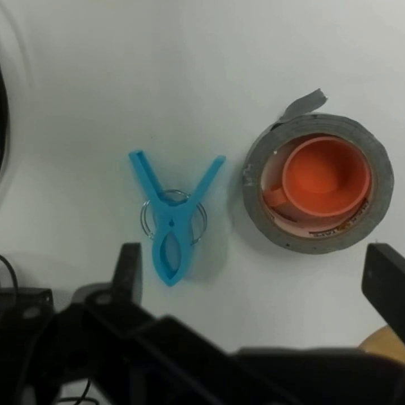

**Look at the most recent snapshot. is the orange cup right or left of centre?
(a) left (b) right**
(b)

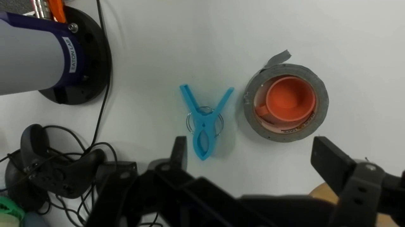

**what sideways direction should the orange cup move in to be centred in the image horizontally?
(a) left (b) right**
(a)

